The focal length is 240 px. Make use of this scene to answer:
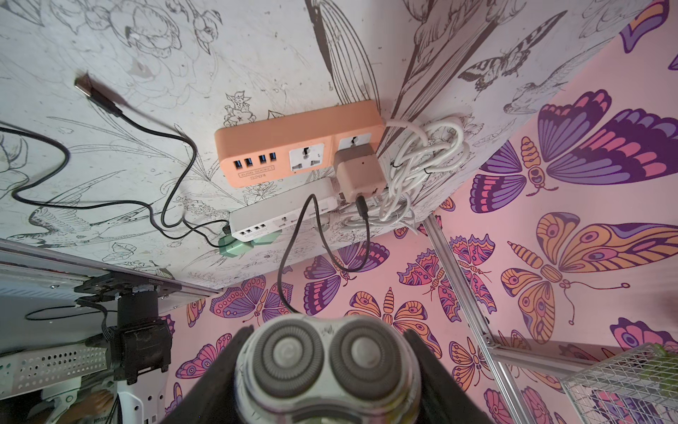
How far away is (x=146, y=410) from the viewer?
0.380m

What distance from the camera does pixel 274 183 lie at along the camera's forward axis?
31.6 cm

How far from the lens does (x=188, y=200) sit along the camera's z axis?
28.9 centimetres

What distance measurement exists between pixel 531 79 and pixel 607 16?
70mm

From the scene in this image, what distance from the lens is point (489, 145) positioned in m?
0.437

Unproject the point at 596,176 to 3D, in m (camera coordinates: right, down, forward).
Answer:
(0.409, -0.044, 0.362)

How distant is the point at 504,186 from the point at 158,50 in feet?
2.027

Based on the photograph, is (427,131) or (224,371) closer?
(224,371)

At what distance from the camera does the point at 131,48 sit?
0.463 feet

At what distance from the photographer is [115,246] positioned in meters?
0.324

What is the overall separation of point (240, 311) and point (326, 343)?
2.514ft

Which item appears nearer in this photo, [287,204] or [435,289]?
[287,204]

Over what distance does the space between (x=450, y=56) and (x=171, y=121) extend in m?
0.253

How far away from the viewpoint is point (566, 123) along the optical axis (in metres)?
0.377

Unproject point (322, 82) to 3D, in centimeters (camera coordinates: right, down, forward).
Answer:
(-0.5, -10.1, 20.3)

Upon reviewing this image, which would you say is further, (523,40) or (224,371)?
(523,40)

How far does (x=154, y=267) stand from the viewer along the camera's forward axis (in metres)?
0.426

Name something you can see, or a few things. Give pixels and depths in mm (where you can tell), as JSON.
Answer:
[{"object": "orange power strip", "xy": [292, 147], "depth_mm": 216}, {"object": "beige adapter", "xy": [357, 175], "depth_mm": 231}, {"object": "black charging cable", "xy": [280, 274]}, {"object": "white power strip", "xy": [286, 219], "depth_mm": 350}]
